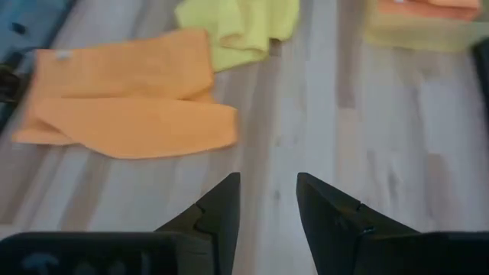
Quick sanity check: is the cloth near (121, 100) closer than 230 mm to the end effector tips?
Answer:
no
